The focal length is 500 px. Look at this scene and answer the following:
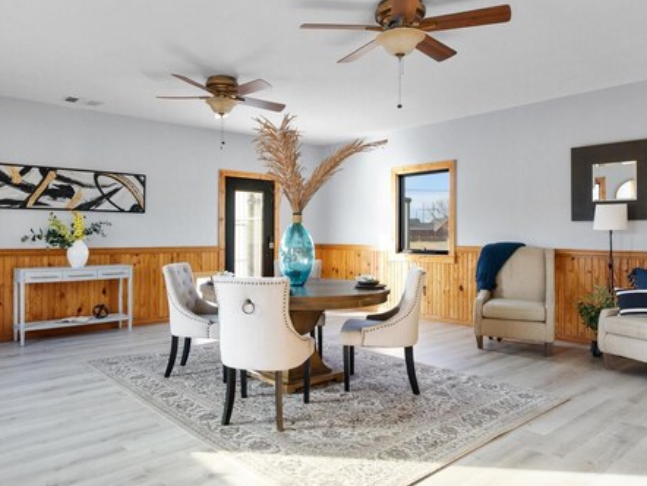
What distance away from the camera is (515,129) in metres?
5.85

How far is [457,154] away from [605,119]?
5.50ft

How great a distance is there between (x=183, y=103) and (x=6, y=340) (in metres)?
3.14

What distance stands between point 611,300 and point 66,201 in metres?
5.68

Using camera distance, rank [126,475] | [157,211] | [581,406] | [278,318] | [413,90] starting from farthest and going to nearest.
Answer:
[157,211], [413,90], [581,406], [278,318], [126,475]

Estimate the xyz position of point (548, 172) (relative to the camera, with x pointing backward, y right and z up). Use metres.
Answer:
(-5.61, 2.44, 0.79)

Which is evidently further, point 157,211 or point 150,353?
point 157,211

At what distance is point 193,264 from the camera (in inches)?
263

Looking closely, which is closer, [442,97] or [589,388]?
[589,388]

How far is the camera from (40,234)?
210 inches

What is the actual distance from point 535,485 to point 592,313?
114 inches

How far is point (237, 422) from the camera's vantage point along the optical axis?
303 centimetres

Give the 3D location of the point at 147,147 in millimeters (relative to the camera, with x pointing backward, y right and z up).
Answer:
(-6175, -2250, 1223)

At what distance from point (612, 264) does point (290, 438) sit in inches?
151

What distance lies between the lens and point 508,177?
5940 millimetres

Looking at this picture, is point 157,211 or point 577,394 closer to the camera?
point 577,394

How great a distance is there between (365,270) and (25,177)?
4.69 m

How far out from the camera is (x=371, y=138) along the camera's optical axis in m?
7.39

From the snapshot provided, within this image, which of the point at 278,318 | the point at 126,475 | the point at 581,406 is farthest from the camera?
the point at 581,406

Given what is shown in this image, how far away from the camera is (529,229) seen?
5776mm

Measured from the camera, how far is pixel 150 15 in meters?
3.15

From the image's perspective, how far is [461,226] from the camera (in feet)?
20.9

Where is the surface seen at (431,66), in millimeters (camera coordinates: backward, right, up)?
(-4256, 908, 1506)
